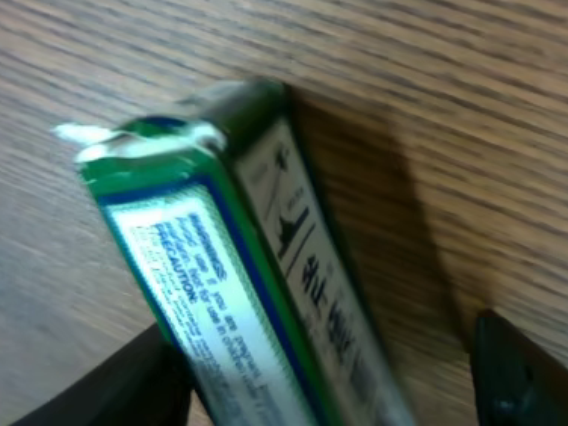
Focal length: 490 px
From the hand's current position, the green packet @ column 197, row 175 is to the left.
The planar move that aligns the end effector with the white printed label @ column 169, row 224 is 0.022 m left and 0.035 m up.
From where the picture was taken, the green packet is about 0.062 m away.
